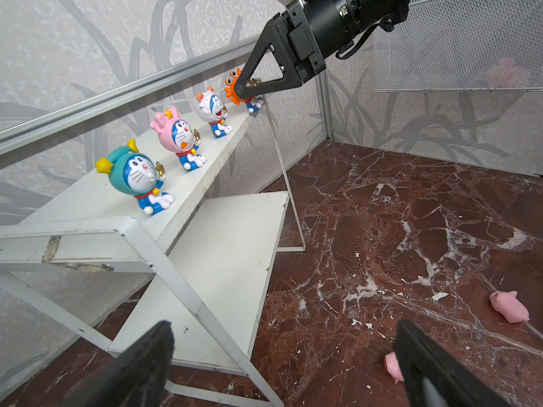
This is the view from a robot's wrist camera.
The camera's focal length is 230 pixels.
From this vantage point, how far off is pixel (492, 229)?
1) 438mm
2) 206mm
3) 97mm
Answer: 1)
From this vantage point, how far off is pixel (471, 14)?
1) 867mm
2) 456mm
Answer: 2)
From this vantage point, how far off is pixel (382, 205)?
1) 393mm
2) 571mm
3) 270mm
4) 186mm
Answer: 2)
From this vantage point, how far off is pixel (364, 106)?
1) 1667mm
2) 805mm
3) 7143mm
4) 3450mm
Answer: 2)
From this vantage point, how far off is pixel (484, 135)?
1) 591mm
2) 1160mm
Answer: 1)
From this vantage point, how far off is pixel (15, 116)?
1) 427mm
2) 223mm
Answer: 1)
